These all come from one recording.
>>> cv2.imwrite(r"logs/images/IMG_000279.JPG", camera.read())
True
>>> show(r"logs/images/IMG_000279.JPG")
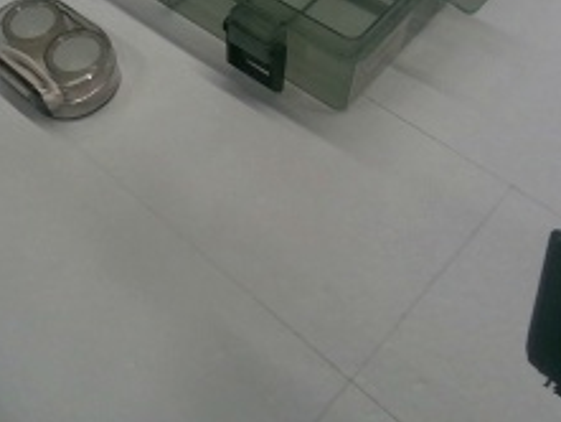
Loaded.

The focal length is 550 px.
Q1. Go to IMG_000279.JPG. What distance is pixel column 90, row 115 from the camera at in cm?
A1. 22.3

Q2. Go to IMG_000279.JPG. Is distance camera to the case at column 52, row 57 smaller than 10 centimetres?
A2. Nope

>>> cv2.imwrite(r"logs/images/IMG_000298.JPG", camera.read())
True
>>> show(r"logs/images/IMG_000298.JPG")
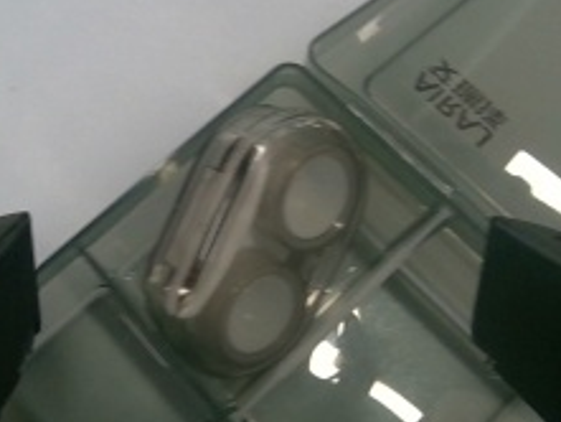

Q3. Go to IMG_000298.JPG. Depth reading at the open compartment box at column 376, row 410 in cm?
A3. 14.7

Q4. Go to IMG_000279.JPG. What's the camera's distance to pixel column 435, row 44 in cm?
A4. 24.1

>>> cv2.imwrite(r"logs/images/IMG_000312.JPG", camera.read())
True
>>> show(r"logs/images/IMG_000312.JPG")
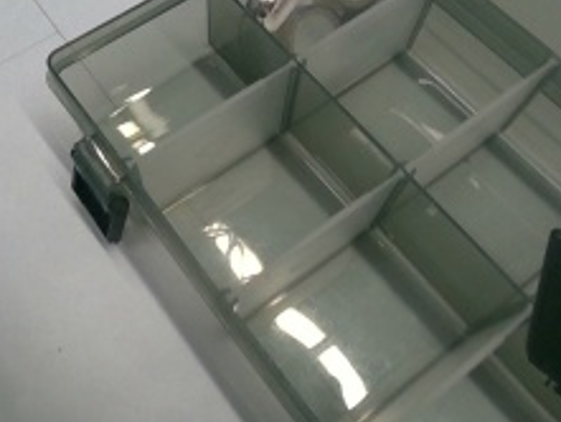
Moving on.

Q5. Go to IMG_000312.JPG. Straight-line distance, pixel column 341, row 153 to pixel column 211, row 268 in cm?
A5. 5.8

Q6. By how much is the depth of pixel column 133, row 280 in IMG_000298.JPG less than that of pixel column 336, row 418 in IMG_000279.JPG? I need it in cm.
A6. 2.4

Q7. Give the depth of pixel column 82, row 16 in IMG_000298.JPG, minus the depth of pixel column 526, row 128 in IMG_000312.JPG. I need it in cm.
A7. -4.5

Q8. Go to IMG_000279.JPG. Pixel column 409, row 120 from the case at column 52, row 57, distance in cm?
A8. 14.5

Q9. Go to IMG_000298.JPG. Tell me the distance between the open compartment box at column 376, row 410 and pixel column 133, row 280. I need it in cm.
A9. 7.3

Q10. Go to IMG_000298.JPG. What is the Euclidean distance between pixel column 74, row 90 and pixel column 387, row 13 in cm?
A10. 10.0

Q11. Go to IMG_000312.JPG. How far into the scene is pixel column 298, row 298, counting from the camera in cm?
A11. 18.6

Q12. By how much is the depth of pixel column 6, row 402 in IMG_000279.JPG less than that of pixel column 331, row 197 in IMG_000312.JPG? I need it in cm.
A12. 3.3

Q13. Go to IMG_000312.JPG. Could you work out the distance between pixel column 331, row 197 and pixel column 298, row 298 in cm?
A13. 4.0

